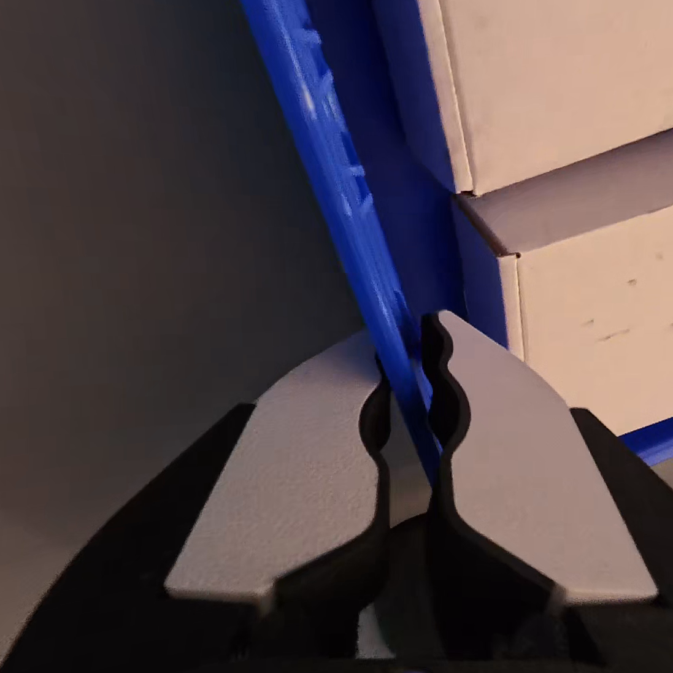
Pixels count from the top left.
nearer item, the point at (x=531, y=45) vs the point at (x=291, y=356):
The point at (x=531, y=45)
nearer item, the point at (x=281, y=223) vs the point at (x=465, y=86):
The point at (x=465, y=86)
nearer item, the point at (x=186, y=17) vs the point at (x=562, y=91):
The point at (x=562, y=91)
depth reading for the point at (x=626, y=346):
160 mm
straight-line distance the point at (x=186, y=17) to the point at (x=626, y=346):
169 mm
